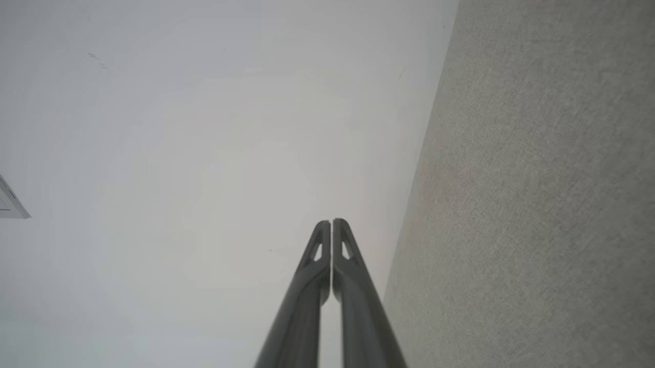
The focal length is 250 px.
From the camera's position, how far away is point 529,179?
0.554 ft

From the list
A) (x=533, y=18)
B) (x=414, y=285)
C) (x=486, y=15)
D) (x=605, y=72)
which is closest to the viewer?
(x=605, y=72)

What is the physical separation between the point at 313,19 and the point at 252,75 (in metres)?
0.159

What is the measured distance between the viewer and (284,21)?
0.472 m

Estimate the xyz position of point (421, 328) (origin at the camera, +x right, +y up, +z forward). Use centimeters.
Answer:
(13.2, -20.0, 34.4)

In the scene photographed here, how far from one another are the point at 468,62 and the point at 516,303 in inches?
8.97

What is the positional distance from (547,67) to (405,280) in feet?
1.201

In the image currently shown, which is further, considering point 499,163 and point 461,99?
point 461,99

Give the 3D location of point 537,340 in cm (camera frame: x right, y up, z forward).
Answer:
(13.8, -10.3, 15.8)

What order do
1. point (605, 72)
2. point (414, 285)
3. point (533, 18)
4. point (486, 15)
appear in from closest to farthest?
point (605, 72), point (533, 18), point (486, 15), point (414, 285)

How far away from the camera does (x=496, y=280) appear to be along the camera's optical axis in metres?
0.198

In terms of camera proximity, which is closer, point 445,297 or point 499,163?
point 499,163

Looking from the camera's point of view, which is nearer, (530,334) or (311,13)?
(530,334)

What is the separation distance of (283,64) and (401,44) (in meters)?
0.233

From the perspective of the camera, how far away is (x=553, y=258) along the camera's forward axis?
14.9 centimetres

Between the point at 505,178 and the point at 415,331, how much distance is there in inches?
11.17

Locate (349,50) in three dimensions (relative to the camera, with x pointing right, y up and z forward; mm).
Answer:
(46, 261, 493)

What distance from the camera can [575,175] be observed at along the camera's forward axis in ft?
0.450

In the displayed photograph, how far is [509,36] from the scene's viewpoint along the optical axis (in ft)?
0.641

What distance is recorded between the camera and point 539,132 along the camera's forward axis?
0.533 feet

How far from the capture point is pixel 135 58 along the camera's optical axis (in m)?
0.476

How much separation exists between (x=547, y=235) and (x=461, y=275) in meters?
0.112

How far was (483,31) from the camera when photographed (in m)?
0.235
